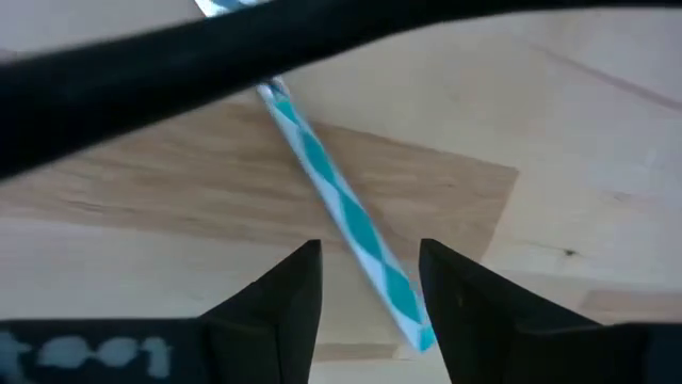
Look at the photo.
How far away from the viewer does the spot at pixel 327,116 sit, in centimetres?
It's roughly 11.3 centimetres from the lens.
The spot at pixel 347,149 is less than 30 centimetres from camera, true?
yep
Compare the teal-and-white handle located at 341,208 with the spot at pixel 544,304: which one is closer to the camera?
The spot at pixel 544,304, I think.
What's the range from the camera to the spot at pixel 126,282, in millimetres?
Maybe 115 millimetres.
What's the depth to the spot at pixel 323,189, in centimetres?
11.5 centimetres, roughly.
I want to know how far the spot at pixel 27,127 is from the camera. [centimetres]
Around 8.8 centimetres.
